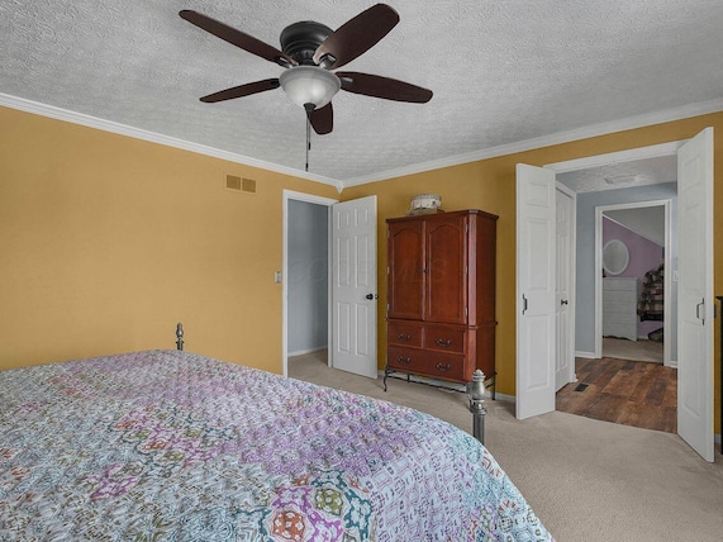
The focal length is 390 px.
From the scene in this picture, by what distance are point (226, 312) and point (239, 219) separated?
963 mm

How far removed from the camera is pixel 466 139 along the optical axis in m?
3.53

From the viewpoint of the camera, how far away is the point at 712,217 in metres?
2.42

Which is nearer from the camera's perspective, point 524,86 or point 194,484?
point 194,484

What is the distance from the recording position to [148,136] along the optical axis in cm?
337

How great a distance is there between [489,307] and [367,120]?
6.75ft

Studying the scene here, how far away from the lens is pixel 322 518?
866 millimetres

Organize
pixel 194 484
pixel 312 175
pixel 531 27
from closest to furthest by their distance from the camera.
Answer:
pixel 194 484 → pixel 531 27 → pixel 312 175

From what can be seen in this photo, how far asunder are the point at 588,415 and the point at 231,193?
393cm

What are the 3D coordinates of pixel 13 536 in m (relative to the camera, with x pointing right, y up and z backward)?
(-0.68, -0.52, -0.76)

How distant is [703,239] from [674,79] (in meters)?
1.05

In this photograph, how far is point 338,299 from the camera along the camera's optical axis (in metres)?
4.93

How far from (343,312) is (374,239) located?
3.32 ft

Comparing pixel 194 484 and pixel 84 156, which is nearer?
pixel 194 484

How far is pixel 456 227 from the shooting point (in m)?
3.57

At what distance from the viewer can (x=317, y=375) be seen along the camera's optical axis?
4.67 metres

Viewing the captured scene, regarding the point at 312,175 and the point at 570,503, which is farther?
the point at 312,175

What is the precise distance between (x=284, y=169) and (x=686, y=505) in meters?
4.29

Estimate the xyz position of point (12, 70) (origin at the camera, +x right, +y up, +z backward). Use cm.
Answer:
(-210, 121, -235)

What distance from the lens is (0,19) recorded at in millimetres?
1871

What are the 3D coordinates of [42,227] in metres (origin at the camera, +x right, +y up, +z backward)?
(-2.32, 0.32, -2.84)

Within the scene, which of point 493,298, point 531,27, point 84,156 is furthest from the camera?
point 493,298

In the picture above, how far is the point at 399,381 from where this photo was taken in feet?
14.2
